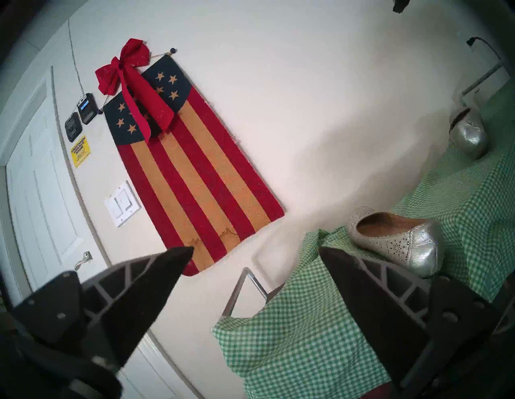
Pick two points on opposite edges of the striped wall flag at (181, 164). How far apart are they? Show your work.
Actual span ~ 33.3 cm
Opposite edges: (138, 194), (228, 132)
Span in pixels = sqrt((228 - 138)**2 + (194 - 132)**2) = 109 px
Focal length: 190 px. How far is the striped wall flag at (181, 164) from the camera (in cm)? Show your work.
Distance = focal length * actual span / span in pixels = 190 * 33.3 / 109 = 58.0 cm
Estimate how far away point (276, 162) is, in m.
0.546
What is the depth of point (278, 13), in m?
0.601
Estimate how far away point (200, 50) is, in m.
0.623
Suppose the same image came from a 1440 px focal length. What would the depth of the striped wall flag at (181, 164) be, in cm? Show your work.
Distance = focal length * actual span / span in pixels = 1440 * 33.3 / 109 = 439.9 cm
